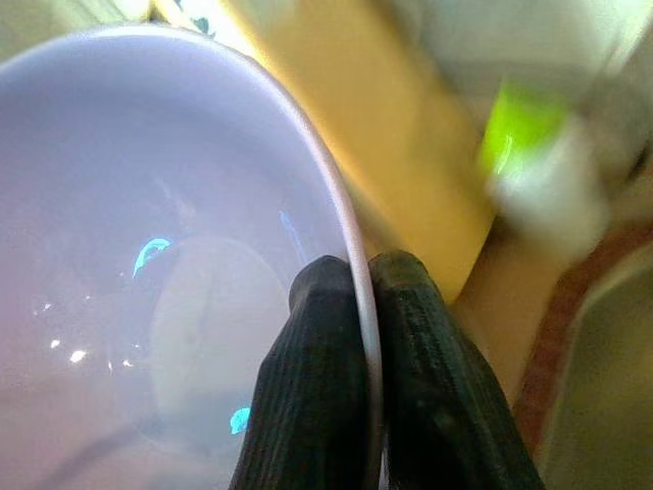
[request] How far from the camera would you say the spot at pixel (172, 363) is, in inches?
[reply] 5.3
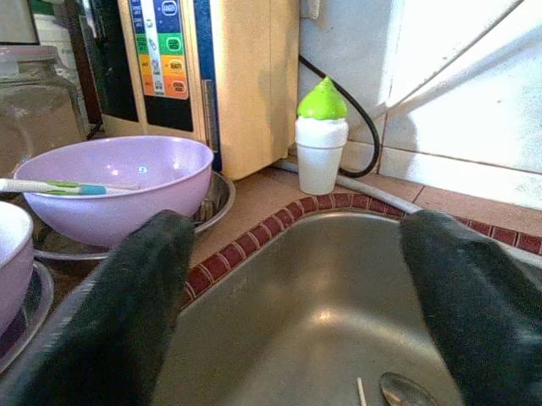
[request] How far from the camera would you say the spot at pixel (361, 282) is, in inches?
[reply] 14.3
